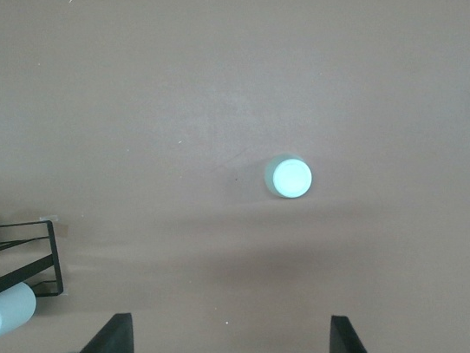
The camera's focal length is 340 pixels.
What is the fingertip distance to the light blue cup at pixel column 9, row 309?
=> 44.6 cm
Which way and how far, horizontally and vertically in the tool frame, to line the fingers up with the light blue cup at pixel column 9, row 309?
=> 32.5 cm left, 12.0 cm down
